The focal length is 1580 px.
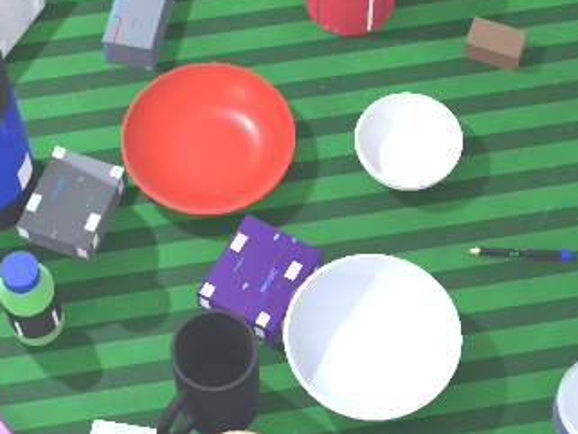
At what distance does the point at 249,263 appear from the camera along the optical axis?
4.228 ft

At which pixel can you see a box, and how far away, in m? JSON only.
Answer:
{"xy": [260, 276], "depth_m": 1.284}

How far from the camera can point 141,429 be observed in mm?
1255

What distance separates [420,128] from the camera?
4.496 feet

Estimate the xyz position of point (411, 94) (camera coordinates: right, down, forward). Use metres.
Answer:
(0.105, -0.105, 1.356)

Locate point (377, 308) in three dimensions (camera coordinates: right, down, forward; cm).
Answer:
(7.2, 7.5, 129.4)

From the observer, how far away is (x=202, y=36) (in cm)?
142.3

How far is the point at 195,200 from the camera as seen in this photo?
4.386 feet

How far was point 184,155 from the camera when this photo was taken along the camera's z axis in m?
1.363

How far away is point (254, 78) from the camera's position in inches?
53.77

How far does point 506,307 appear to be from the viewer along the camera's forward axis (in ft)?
4.273
